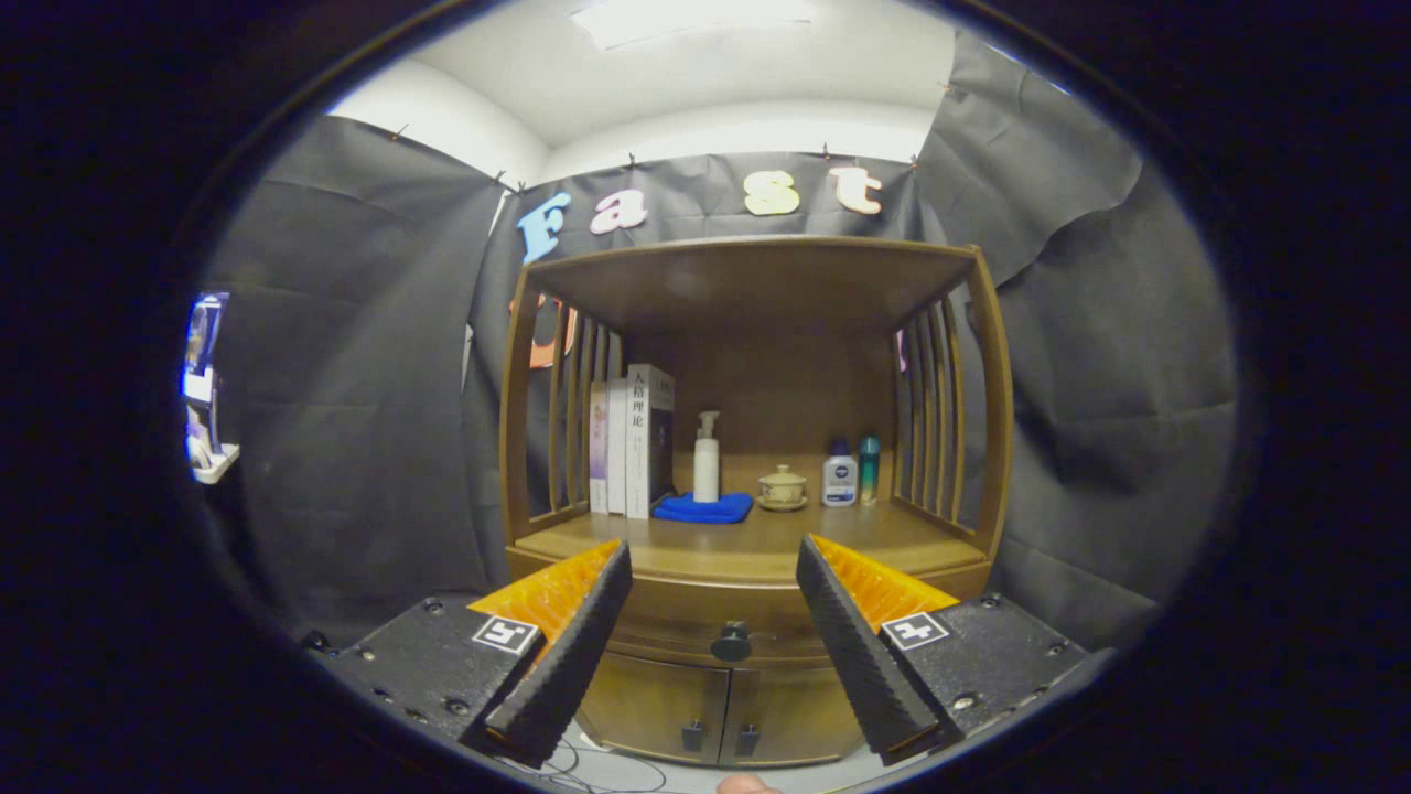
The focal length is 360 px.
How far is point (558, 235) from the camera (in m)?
1.13
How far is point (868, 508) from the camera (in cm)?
54.6
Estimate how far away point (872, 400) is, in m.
0.62
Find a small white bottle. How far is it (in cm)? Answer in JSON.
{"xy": [840, 467], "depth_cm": 58.2}
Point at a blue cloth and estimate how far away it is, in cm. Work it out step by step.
Location: (678, 508)
Edge pixels: (656, 508), (750, 508)
Size in the image = 750 - 656 = 94 px
Real size ~ 14.7 cm
Distance = focal length * real size / size in the image = 360 * 14.7 / 94 = 56.3 cm
